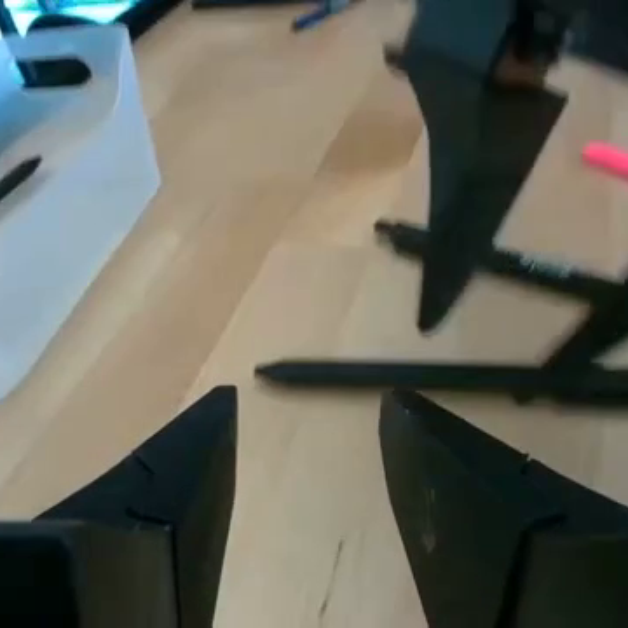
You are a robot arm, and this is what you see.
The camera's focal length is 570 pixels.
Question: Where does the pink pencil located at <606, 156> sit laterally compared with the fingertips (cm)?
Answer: 15 cm right.

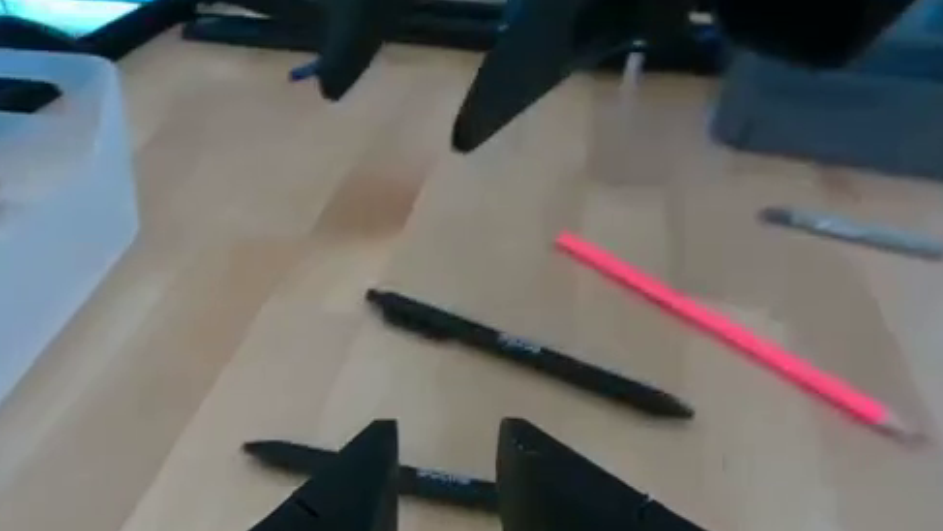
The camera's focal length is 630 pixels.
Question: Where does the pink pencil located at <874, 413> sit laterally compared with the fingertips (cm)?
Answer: 18 cm right.

